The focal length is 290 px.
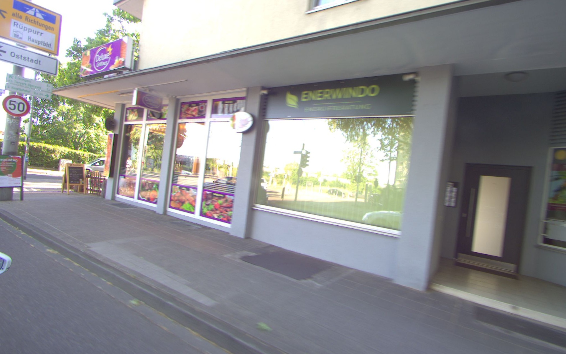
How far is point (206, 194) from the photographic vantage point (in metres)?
7.18

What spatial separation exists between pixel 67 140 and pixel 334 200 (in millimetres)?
30650

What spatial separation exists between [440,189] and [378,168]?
127 centimetres

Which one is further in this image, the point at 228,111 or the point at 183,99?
the point at 183,99

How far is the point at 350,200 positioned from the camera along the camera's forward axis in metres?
5.65

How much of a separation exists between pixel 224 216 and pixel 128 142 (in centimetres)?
548

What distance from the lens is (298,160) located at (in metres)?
6.41

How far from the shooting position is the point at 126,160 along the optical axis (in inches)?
391

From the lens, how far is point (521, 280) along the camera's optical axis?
5.34 m

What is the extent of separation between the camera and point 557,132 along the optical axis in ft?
18.0

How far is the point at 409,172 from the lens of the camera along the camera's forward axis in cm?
478

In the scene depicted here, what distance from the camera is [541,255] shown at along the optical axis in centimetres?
548

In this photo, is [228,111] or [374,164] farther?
[228,111]

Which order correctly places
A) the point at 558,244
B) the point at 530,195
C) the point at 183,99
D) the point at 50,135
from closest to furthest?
the point at 530,195 → the point at 558,244 → the point at 183,99 → the point at 50,135

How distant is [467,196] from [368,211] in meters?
2.54

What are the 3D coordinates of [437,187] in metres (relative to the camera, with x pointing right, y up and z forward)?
(2.19, -0.03, 4.15)

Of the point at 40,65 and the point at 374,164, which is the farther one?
the point at 40,65

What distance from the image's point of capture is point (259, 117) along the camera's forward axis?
20.3 feet

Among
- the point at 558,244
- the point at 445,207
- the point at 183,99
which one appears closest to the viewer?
the point at 445,207

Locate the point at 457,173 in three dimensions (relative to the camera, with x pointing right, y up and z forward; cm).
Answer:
(379, 24, 634)

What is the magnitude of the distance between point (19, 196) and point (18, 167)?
18269 millimetres

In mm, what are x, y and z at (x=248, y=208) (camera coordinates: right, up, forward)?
(-757, -489, 6202)

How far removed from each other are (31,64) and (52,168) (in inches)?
826
